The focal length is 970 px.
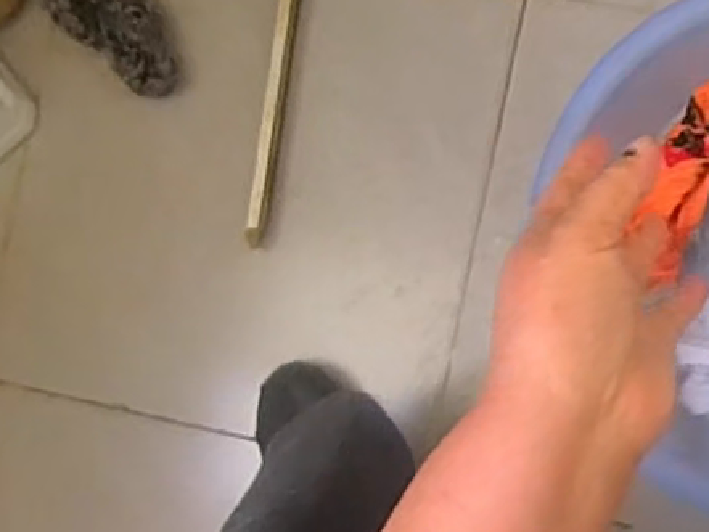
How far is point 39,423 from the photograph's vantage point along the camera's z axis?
0.874 m

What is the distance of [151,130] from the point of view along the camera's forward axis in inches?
34.06

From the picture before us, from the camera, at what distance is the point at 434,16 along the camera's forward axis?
0.812m

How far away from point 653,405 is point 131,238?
2.069 ft

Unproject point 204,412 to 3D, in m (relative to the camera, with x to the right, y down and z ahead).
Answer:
(-0.118, 0.122, 0.826)

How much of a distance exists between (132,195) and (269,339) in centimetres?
17.8

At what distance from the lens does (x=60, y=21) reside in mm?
869

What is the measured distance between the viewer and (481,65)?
0.795 m

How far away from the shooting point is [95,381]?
0.871 metres

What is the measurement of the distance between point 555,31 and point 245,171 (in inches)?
10.91

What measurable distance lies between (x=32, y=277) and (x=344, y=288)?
0.285m

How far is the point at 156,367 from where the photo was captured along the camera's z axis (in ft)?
2.801

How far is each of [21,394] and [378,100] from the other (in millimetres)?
394

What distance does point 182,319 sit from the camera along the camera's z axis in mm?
852

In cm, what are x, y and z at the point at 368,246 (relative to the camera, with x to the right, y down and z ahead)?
(1.5, -1.5, 80.2)

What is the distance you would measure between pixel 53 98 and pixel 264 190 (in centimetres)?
21.5

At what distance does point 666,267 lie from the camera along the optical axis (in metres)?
0.696

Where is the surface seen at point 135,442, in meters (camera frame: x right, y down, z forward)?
(-0.176, 0.149, 0.844)
